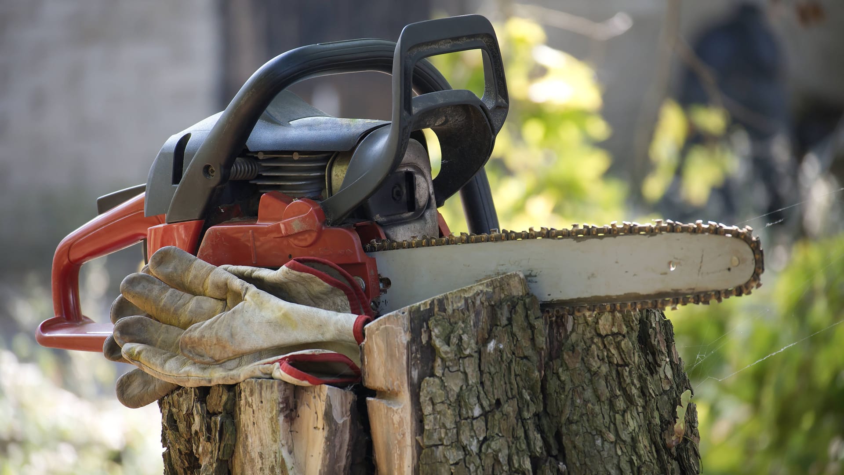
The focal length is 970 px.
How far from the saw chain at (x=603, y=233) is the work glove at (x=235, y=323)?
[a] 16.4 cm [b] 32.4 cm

b

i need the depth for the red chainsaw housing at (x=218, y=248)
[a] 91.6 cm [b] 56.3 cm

a

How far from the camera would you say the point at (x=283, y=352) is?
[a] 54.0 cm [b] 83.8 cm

b

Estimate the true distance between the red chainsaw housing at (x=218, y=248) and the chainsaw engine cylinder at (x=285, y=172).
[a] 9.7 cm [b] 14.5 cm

a

